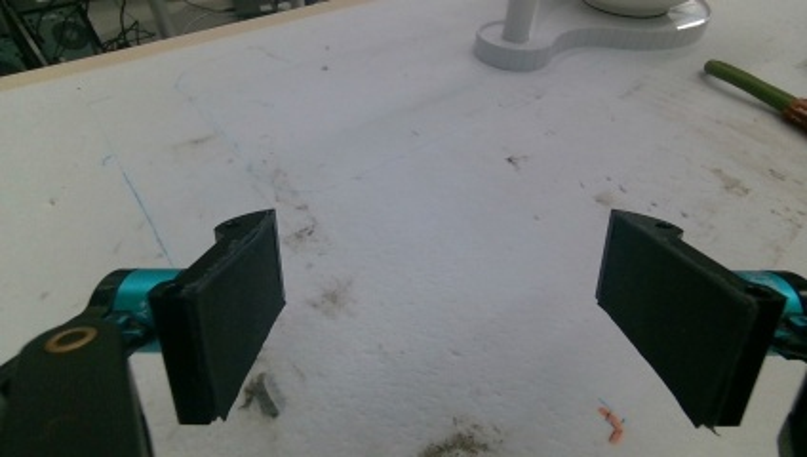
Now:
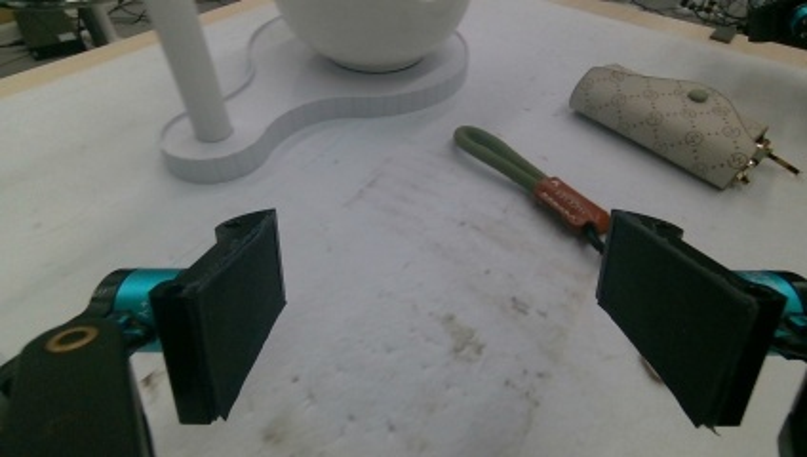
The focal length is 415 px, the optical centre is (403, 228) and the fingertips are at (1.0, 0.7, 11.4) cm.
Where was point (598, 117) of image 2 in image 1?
out of view
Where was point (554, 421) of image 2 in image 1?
out of view
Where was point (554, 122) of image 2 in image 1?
[796, 72]
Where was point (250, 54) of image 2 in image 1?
out of view
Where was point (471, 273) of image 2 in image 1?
[731, 150]
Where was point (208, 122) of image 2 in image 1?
[519, 24]
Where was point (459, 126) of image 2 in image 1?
[710, 60]
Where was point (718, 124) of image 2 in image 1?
out of view
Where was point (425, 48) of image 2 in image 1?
out of view
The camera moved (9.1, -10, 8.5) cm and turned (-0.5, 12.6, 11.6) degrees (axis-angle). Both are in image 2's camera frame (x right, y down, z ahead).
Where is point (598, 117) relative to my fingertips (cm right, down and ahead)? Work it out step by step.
Same point in image 1: out of view, so can't triangulate
Estimated depth ≈ 26.8 cm
Right of the camera ≈ 12.7 cm
Down from the camera ≈ -7.3 cm
Offset = (right, down, depth) - fingertips = (12.7, -7.3, 26.8) - (1.0, 0.7, 11.4) = (11.7, -8.0, 15.4) cm
Between the fingers? no
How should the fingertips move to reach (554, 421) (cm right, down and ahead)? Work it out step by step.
Same point in image 1: out of view, so can't triangulate
Estimated depth ≈ 14.5 cm
Right of the camera = (x - centre x) × depth / focal length = (554 - 403) × 14.5 / 415 = 5.3 cm
Down from the camera = (y - centre y) × depth / focal length = (421 - 228) × 14.5 / 415 = 6.7 cm
Offset = (right, down, depth) - fingertips = (5.3, 6.7, 14.5) - (1.0, 0.7, 11.4) = (4.3, 6.0, 3.1) cm
Between the fingers? no
